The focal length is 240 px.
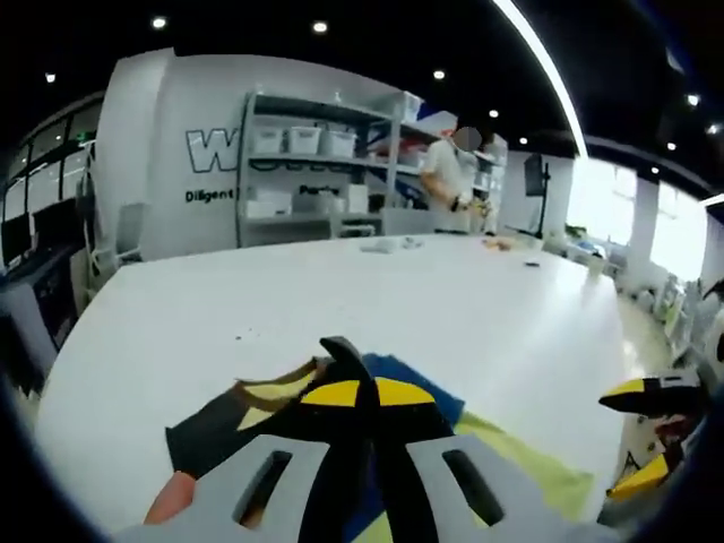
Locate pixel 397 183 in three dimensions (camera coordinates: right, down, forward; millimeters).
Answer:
(426, -1240, 3241)

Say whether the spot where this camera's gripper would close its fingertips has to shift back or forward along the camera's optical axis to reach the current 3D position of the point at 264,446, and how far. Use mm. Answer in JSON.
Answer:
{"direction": "back", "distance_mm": 74}

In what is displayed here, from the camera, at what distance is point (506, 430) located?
0.223m

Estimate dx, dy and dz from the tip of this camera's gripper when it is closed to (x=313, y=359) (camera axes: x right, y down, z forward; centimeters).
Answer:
(-7.8, 8.1, 21.5)

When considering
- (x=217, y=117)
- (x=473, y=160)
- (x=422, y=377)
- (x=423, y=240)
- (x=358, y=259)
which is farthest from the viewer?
(x=217, y=117)

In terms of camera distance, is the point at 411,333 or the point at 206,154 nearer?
the point at 411,333

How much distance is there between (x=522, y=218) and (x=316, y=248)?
5.111m

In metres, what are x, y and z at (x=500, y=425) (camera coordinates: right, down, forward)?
(0.174, 0.202, 0.232)

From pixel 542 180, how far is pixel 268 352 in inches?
82.64

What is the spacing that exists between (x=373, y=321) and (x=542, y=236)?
1871mm

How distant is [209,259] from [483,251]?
1.240m

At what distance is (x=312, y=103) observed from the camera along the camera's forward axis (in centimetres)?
175.6

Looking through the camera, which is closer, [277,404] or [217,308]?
[277,404]

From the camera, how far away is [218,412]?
21.6cm

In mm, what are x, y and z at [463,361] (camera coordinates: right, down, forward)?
(162, 153, 367)

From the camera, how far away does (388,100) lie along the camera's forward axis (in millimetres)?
2439

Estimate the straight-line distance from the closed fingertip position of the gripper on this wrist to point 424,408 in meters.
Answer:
0.055

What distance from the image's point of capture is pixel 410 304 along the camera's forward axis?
0.552 m

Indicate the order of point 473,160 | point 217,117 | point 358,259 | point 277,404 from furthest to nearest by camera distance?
1. point 217,117
2. point 473,160
3. point 358,259
4. point 277,404

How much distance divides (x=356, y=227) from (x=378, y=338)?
179.2 cm

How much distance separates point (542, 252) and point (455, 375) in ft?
5.123

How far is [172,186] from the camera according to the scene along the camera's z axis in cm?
167.2

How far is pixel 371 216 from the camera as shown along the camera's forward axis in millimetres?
2418

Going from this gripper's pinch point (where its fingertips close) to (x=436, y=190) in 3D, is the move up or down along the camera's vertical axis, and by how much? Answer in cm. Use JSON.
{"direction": "up", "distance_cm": 57.7}

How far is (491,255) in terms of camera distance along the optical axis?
1109 mm

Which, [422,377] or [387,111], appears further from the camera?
[387,111]

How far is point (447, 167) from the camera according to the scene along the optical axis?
1481 millimetres
